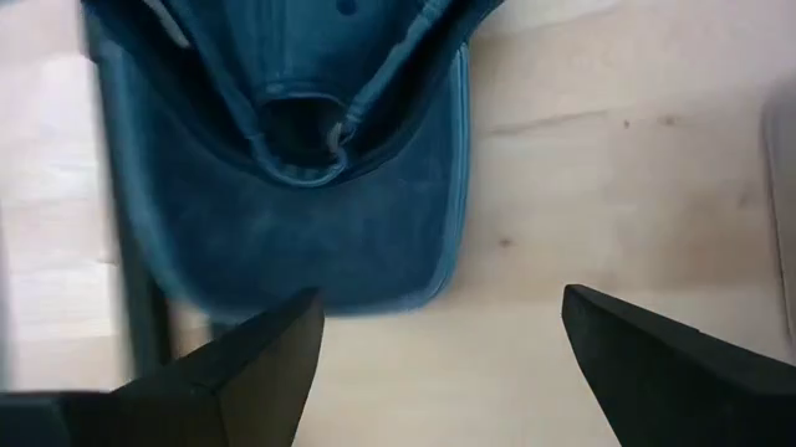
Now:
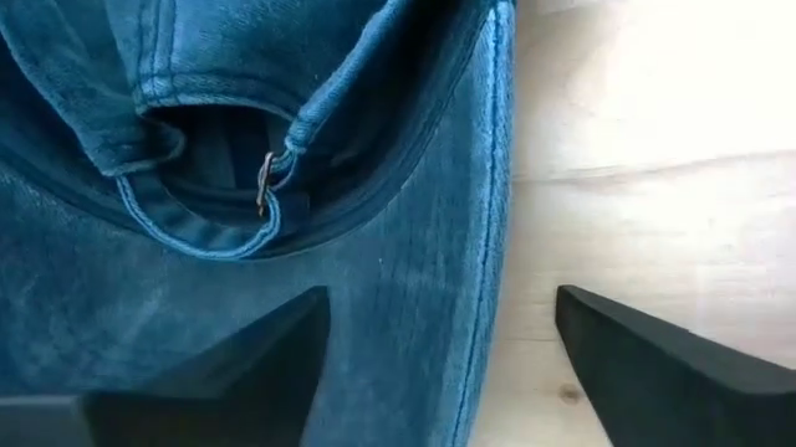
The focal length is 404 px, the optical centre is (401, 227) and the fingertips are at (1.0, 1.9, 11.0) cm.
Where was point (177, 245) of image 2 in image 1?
[286, 179]
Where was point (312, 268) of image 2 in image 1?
[361, 188]
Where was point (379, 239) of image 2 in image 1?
[404, 168]
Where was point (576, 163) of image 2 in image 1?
[508, 123]
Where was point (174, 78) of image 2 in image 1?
[286, 83]
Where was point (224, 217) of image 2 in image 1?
[302, 163]
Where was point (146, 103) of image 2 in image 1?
[269, 98]
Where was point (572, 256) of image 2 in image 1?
[509, 174]
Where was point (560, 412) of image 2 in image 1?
[499, 253]
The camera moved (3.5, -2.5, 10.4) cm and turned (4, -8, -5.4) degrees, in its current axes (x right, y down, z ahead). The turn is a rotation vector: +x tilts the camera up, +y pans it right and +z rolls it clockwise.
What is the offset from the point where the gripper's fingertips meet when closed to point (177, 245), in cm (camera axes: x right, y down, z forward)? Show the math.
Same point in image 1: (286, 179)
Lens distortion: small
With the camera's turn undone = (286, 179) rotated by (-4, 8, 5.4) degrees = (349, 201)
Parallax in x = 349 − 177 = 172 px
Pixels from centre = 349 − 401 = -52 px
Depth = (focal length × move right − pixels from centre × move ahead) ÷ parallax = (404 × 3.5 − (-52) × 10.4) ÷ 172 = (1414 − (-540.8)) ÷ 172 = 1954.8 ÷ 172 = 11.4 cm
Right of the camera = (x − centre x) × depth ÷ focal length = (177 − 401) × 11.4 ÷ 404 = -6.3 cm
Down from the camera = (y − centre y) × depth ÷ focal length = (245 − 227) × 11.4 ÷ 404 = 0.5 cm
From the fingertips = (right, down, depth) − fingertips = (-6.3, 0.5, 11.4) − (1.0, 1.9, 11.0) = (-7.3, -1.4, 0.4) cm
Would closing now pinch that exact spot? no
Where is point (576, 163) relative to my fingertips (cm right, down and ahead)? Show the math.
Same point in image 1: (508, 123)
Lens distortion: small
With the camera's turn undone = (508, 123) rotated by (-4, 8, 5.4) degrees = (577, 162)
Parallax in x = 577 − 576 = 1 px, too small to triangulate
Estimated depth ≈ 10.9 cm
Right of the camera = (x − centre x) × depth ÷ focal length = (576 − 401) × 10.9 ÷ 404 = 4.7 cm
Down from the camera = (y − centre y) × depth ÷ focal length = (163 − 227) × 10.9 ÷ 404 = -1.7 cm
From the fingertips = (right, down, depth) − fingertips = (4.7, -1.7, 10.9) − (1.0, 1.9, 11.0) = (3.7, -3.6, -0.1) cm
Would closing now pinch that exact spot? no
